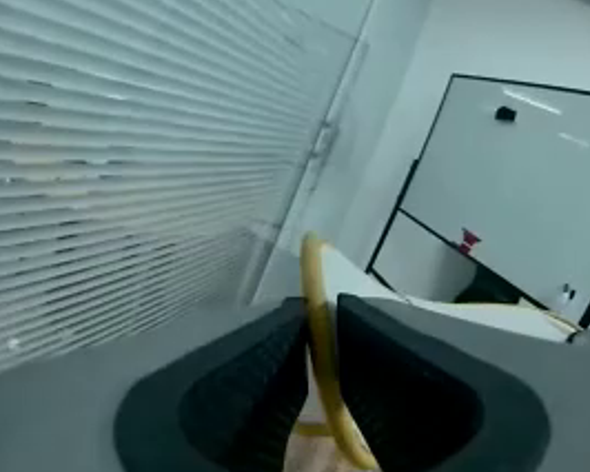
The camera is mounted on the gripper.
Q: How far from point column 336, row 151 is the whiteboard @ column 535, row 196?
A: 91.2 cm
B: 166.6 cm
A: A
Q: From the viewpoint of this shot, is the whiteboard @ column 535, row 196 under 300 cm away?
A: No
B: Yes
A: B
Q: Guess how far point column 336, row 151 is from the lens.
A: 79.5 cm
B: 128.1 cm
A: B
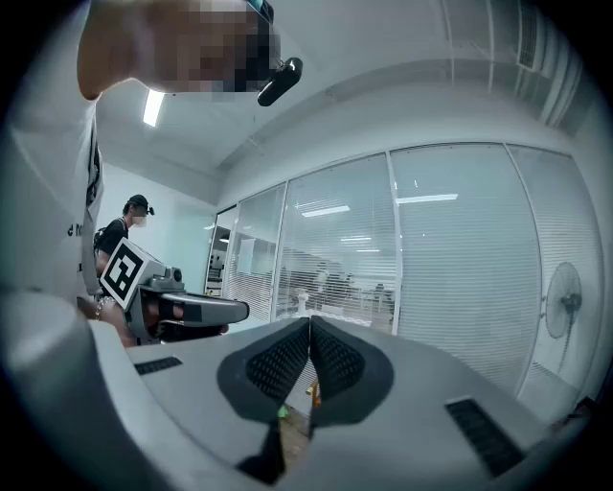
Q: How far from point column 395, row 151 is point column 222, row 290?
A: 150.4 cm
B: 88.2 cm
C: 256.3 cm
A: C
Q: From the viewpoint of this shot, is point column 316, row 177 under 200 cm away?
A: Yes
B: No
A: A
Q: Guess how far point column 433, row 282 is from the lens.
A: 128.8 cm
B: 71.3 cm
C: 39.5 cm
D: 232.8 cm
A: B
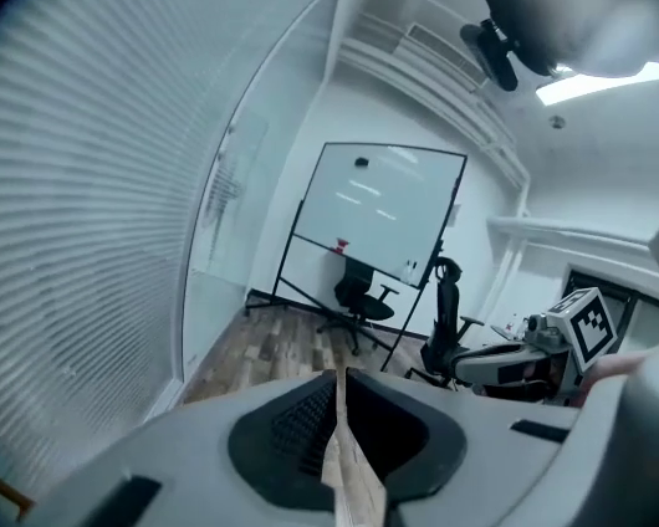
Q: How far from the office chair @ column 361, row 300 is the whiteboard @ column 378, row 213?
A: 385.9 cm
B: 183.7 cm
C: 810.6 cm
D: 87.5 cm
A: D
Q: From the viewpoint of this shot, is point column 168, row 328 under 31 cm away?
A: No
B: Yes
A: A
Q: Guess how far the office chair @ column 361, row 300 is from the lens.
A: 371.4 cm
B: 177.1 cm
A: B
